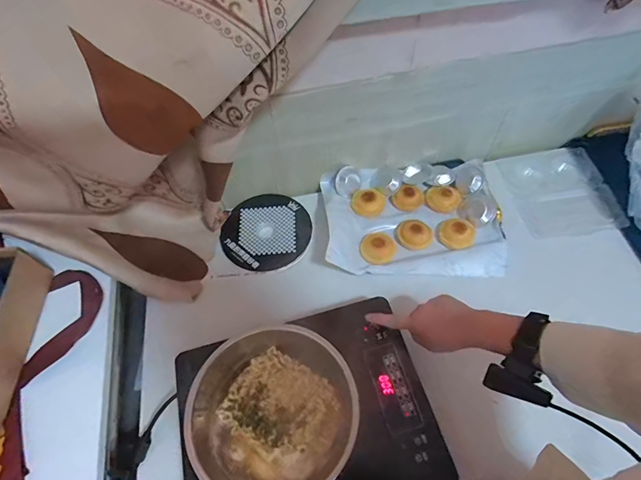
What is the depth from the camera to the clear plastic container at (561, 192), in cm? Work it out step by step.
Opposite edges: (495, 161), (627, 224)
Real size across the view ≈ 29.9 cm
Size in pixels = √((627 − 495)² + (224 − 161)²) = 146 px
Focal length ≈ 380 px
Distance from the camera = focal length × real size ÷ size in pixels = 380 × 29.9 ÷ 146 = 77.8 cm
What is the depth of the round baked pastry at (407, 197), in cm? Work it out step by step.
Opposite edges: (390, 197), (424, 197)
Real size across the view ≈ 6.9 cm
Size in pixels = 424 − 390 = 34 px
Distance from the camera = focal length × real size ÷ size in pixels = 380 × 6.9 ÷ 34 = 77.1 cm
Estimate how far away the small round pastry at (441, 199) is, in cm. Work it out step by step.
Opposite edges: (424, 199), (462, 199)
Real size across the view ≈ 7.6 cm
Size in pixels = 462 − 424 = 38 px
Distance from the camera = focal length × real size ÷ size in pixels = 380 × 7.6 ÷ 38 = 76.0 cm
